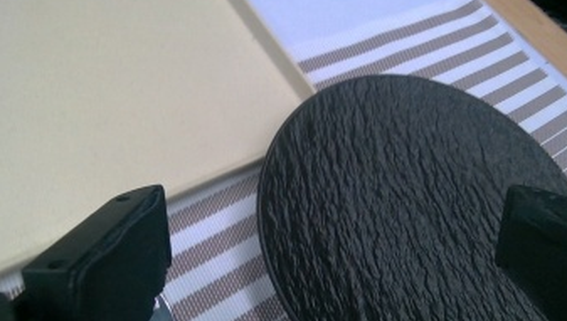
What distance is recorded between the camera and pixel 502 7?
0.387 metres

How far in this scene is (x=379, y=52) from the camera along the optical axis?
0.999 feet

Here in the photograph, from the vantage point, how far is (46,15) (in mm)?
267

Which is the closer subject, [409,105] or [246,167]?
[246,167]

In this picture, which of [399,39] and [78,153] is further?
[399,39]

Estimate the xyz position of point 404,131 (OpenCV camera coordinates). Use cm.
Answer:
(8.4, -1.9, 24.9)

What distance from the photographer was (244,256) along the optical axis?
204 mm

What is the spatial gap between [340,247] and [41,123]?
0.192 metres

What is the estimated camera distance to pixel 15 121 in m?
0.222

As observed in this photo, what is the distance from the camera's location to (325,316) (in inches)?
6.86

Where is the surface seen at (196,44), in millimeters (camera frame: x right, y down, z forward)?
(-64, -85, 275)

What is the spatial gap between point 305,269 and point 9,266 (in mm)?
144

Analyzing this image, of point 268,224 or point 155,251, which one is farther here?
point 268,224

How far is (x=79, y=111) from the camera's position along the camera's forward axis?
0.762ft

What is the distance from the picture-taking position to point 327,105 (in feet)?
0.787

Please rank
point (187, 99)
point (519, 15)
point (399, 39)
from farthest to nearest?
point (519, 15) > point (399, 39) > point (187, 99)

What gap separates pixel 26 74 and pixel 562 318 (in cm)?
29.1

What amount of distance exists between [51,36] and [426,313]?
0.973ft

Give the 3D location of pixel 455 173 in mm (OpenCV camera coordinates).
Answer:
(116, 9, 240)

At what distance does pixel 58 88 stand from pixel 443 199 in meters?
0.255

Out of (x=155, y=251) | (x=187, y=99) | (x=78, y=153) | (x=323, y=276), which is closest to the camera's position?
(x=155, y=251)

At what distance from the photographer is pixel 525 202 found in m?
0.079

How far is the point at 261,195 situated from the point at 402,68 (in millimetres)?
177
